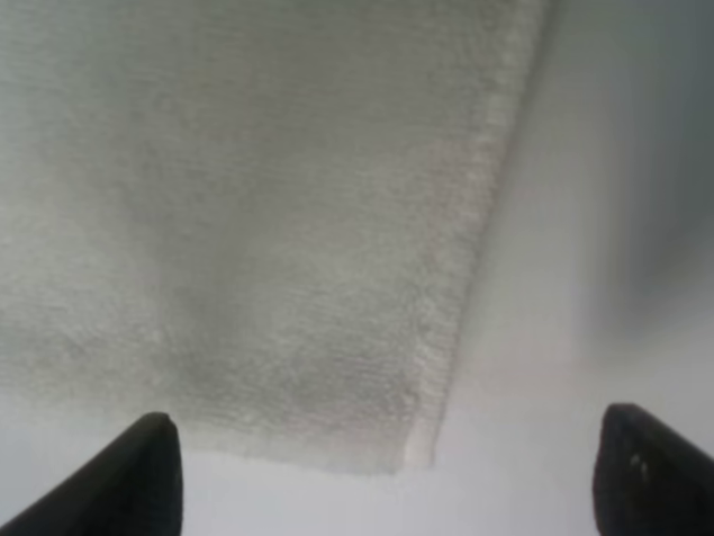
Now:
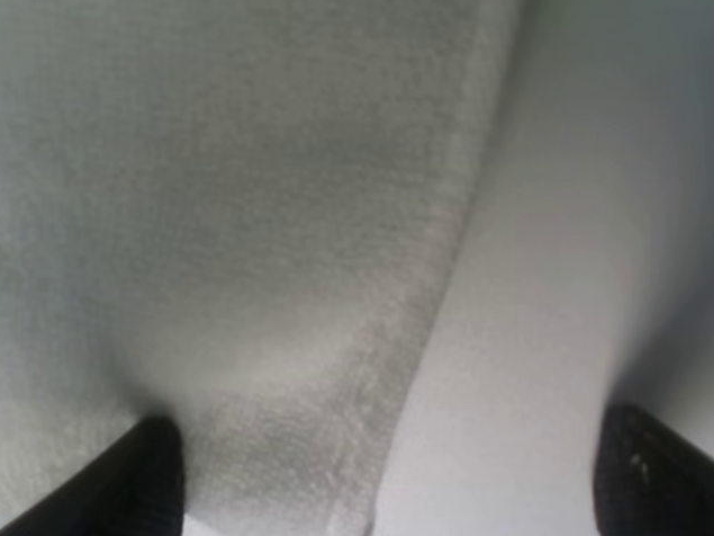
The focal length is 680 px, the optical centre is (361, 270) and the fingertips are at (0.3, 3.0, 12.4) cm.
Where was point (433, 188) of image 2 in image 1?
[474, 139]
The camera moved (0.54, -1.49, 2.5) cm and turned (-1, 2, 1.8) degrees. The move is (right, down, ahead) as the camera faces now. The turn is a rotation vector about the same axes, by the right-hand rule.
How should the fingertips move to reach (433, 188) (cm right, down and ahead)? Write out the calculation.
Match in image 1: (474, 139)
Lens distortion: small
With the camera's turn undone = (474, 139) rotated by (1, -2, -1.8) degrees = (446, 124)
Disparity in y = 124 − 188 = -64 px
Pixels from centre = 124 − 270 = -146 px
Depth = (focal length × move down − pixels from centre × move ahead) / disparity = (680 × (-1.49) − (-146) × 2.5) / (-64) = (-1013.2 − (-365)) / (-64) = -648.2 / (-64) = 10.1 cm
Right of the camera = (x − centre x) × depth / focal length = (433 − 361) × 10.1 / 680 = 1.1 cm
Down from the camera = (y − centre y) × depth / focal length = (188 − 270) × 10.1 / 680 = -1.2 cm
From the fingertips = (right, down, depth) − fingertips = (1.1, -1.2, 10.1) − (0.3, 3.0, 12.4) = (0.8, -4.2, -2.3) cm
Between the fingers? no
